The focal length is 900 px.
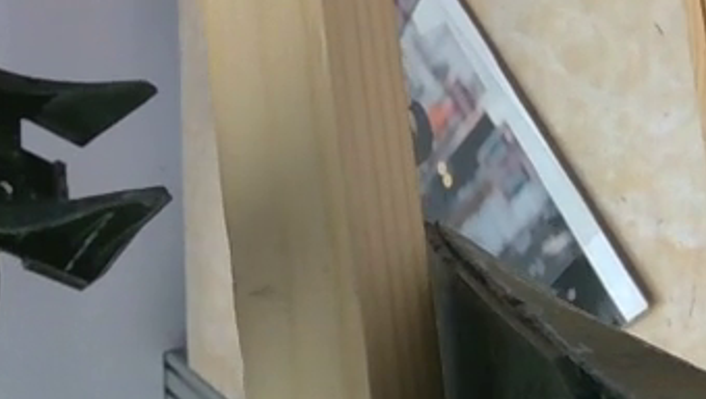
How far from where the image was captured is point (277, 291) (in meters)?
0.122

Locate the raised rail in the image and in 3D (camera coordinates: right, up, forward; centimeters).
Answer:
[306, 131], at (-0.6, 0.9, 11.7)

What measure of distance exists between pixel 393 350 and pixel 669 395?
0.042 metres

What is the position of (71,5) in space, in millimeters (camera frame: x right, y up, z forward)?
(-294, 202, 896)

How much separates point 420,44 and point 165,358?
1.949 ft

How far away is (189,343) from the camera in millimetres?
964

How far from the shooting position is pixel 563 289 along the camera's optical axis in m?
0.497

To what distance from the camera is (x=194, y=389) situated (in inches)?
37.99

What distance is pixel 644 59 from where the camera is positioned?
1.450 ft

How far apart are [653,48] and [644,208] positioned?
0.251 feet

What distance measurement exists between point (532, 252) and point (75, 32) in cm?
58.4

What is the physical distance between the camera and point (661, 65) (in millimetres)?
436

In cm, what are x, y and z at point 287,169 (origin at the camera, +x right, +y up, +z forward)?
(-0.9, 0.4, 12.0)

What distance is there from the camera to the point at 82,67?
0.913 m

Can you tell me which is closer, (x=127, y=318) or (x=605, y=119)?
(x=605, y=119)

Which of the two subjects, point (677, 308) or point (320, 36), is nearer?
point (320, 36)

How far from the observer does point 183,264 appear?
1.024 meters

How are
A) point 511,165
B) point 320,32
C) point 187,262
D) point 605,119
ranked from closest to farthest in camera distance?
1. point 320,32
2. point 605,119
3. point 511,165
4. point 187,262
